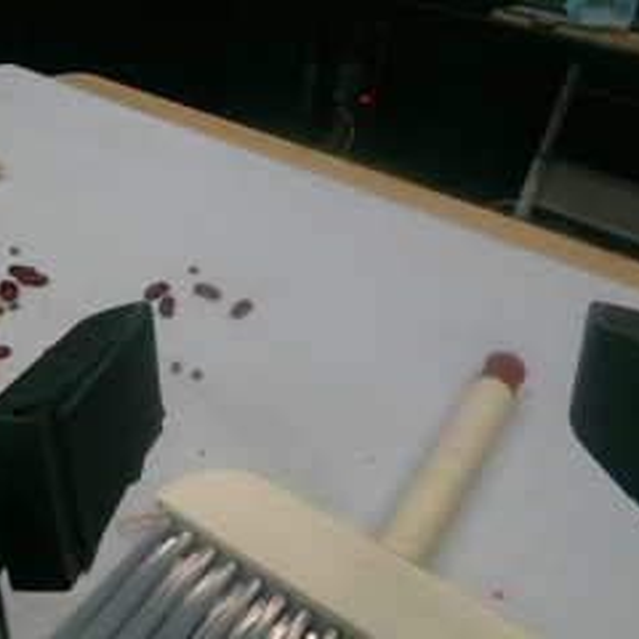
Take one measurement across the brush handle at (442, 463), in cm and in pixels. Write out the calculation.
Real size ≈ 2.0 cm
Edges: (427, 455), (469, 479)
Size in the image = √((469 - 427)² + (479 - 455)²) = 48 px
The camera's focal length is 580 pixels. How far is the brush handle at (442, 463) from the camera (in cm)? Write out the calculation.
Depth = focal length · real size / size in the image = 580 · 2.0 / 48 = 24.2 cm
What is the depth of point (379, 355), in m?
0.321
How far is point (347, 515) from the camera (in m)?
0.234
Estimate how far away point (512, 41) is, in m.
1.031
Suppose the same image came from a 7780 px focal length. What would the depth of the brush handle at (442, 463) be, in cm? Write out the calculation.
Depth = focal length · real size / size in the image = 7780 · 2.0 / 48 = 324.2 cm
